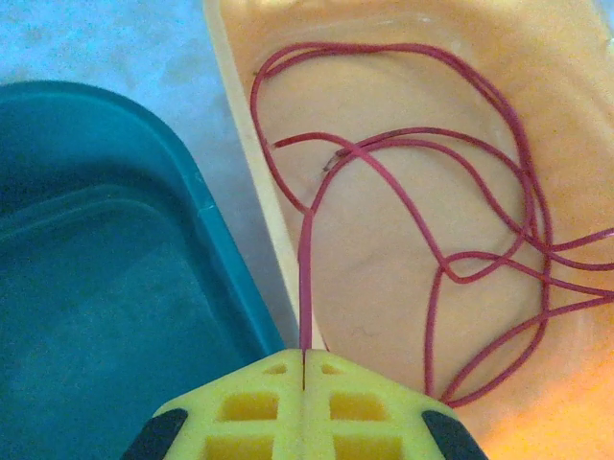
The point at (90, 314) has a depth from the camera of 160 mm.
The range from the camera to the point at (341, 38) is 206 mm.
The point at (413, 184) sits 195 mm from the camera.
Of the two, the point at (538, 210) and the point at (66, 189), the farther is the point at (538, 210).
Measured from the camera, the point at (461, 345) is 179 mm away.
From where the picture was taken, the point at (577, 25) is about 165 mm away.
